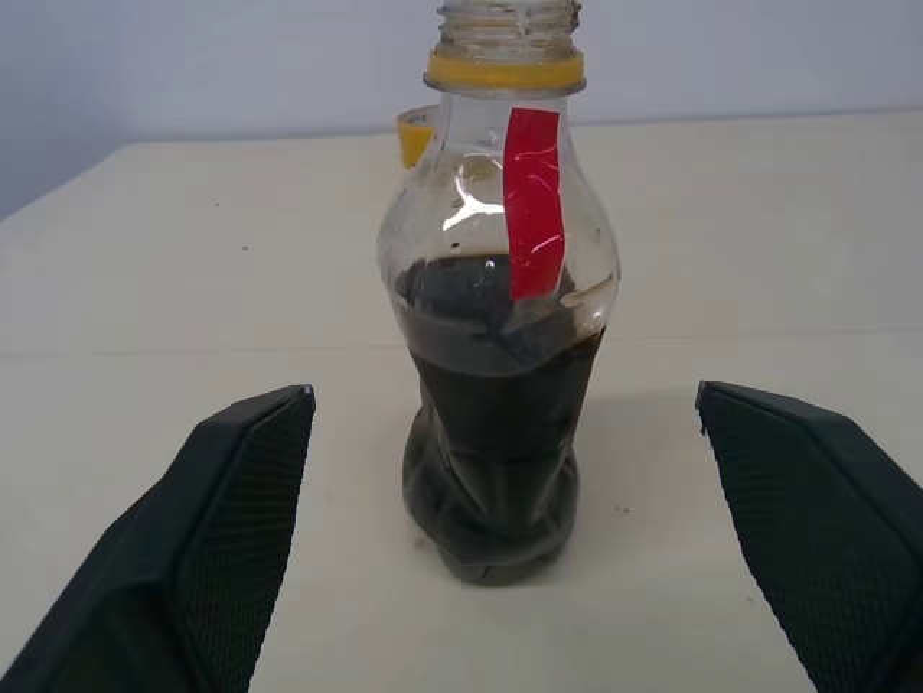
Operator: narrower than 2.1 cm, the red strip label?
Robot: Yes
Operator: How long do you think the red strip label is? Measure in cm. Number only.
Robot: 3.6
